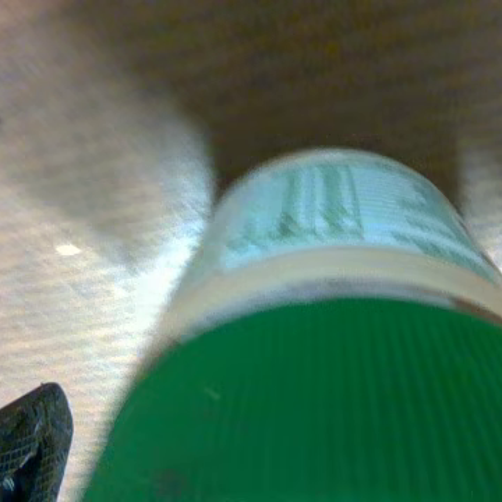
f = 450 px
sideways and up-down TCP shift to the green cap = right: 7 mm / up: 38 mm
depth to the green cap = 47 mm
